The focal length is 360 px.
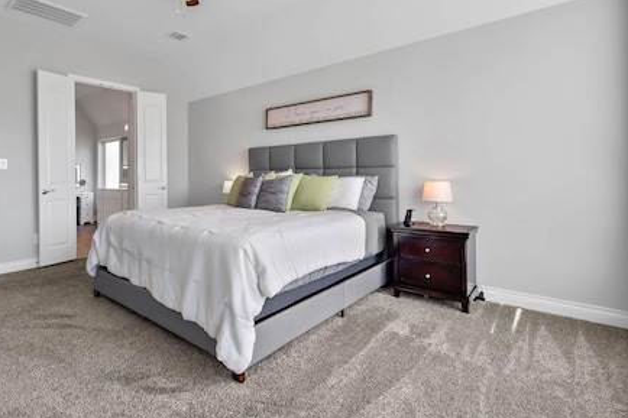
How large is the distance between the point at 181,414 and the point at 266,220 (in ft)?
4.51

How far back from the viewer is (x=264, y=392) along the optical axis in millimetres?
1801

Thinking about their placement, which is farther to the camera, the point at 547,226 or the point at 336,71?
the point at 336,71

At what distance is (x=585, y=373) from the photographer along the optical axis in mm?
2211

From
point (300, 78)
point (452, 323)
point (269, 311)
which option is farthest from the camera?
point (300, 78)

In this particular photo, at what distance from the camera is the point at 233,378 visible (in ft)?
6.23

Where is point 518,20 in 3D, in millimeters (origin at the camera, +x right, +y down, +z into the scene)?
(1617, -1543, 3092)

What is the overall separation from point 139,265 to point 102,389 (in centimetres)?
89

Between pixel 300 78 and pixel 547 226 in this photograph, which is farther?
pixel 300 78

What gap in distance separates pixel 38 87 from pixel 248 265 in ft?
12.4

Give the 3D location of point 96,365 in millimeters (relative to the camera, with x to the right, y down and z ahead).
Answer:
(-1251, 886, 1908)

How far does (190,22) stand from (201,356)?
142 inches

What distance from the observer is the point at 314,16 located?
11.9 ft

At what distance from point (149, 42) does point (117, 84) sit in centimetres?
74

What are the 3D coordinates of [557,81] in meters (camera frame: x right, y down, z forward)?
(1.83, -1.00, 3.01)

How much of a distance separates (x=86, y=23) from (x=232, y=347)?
413cm

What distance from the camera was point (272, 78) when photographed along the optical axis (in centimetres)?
452

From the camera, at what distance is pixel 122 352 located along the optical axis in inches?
81.5

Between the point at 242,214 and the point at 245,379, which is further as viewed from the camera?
the point at 242,214

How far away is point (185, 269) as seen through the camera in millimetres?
2059

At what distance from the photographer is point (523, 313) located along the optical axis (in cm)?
312

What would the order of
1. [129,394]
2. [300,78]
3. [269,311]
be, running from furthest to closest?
[300,78] → [269,311] → [129,394]

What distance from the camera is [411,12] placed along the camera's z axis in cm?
328
